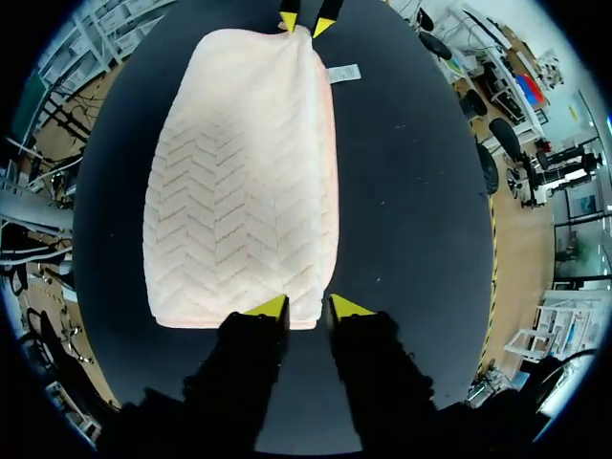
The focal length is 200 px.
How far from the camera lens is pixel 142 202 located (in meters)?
0.171

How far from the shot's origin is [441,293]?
8.38 inches

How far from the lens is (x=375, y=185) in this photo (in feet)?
0.699

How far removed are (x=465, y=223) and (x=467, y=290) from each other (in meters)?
0.100

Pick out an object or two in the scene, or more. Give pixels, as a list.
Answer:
- towel [244,172]

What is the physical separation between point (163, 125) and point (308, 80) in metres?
0.192

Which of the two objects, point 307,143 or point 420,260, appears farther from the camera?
point 420,260

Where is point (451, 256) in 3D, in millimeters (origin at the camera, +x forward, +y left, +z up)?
(221, -190, -40)

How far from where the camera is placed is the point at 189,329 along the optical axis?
0.540 ft

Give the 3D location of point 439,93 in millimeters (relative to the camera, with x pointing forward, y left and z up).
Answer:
(257, -242, 252)

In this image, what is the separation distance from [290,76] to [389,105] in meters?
0.143

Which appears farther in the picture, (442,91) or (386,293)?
(442,91)

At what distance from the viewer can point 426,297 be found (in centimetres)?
20.9

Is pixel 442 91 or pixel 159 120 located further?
pixel 442 91

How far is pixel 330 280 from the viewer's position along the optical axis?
0.192 meters

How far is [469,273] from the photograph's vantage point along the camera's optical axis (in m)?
0.225

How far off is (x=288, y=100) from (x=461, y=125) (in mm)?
313

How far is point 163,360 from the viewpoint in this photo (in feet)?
0.496
